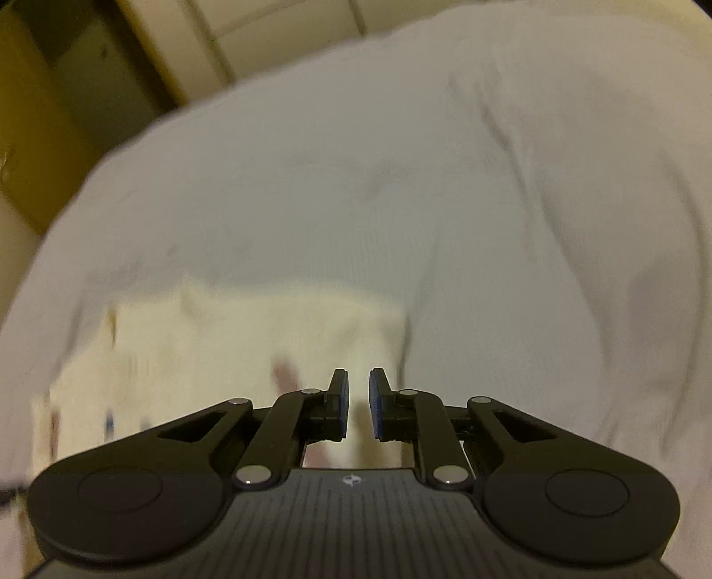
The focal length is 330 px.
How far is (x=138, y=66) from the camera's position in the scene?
183.4 centimetres

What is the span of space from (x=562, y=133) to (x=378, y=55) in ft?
1.357

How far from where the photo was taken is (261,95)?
20.03 inches

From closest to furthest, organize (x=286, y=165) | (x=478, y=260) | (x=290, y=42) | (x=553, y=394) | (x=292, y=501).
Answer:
(x=292, y=501) < (x=553, y=394) < (x=478, y=260) < (x=286, y=165) < (x=290, y=42)

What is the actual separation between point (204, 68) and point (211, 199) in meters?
1.714

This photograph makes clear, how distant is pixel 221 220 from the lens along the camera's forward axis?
0.997 feet

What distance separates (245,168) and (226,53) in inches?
65.58

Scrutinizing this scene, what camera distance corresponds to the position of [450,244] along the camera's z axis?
0.715 ft

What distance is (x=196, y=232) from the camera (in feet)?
1.007

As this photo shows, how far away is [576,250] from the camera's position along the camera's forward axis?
18.6cm

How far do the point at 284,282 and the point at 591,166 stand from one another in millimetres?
269

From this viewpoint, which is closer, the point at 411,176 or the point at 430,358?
the point at 430,358

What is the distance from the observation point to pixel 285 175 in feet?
1.027

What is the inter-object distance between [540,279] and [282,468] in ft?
0.611

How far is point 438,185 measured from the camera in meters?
0.248

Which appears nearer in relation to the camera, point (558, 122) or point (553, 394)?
point (553, 394)

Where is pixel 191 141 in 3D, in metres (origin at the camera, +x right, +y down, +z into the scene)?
(-0.307, -0.300, 0.485)

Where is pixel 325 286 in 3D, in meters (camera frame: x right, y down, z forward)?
(-0.024, -0.014, 0.223)

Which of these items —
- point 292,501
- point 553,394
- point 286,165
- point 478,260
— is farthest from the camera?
point 286,165

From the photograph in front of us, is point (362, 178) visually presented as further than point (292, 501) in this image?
Yes

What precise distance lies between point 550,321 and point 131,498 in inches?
7.97

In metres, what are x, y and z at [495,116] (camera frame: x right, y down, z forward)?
(0.135, -0.194, 0.275)

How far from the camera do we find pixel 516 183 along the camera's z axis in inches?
8.89
